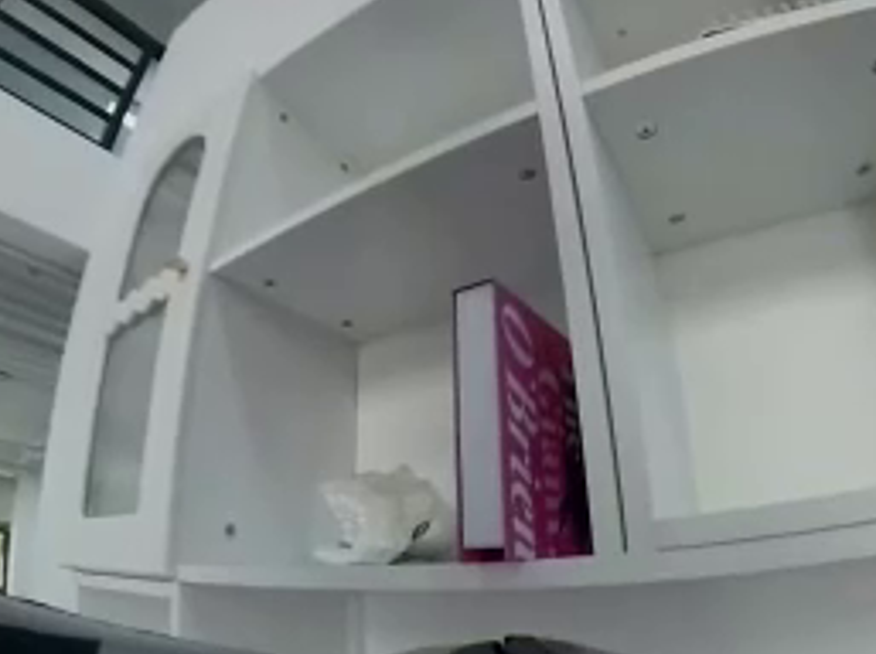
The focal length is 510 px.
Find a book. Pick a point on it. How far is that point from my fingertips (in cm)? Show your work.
Where the fingertips would meet: pixel (479, 633), depth ≈ 10.7 cm
Book: pixel (523, 424), depth ≈ 29.2 cm
Forward = object depth − fingertip depth = 29.2 − 10.7 = 18.5 cm
Right of the fingertips ≈ 1.4 cm
Down from the fingertips ≈ -3.5 cm
Straight-line distance = √(forward² + right² + down²) = √(18.5² + 1.4² + (-3.5)²) = 18.9 cm
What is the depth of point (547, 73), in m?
0.35
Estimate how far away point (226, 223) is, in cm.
52.5
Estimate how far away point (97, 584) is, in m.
0.48
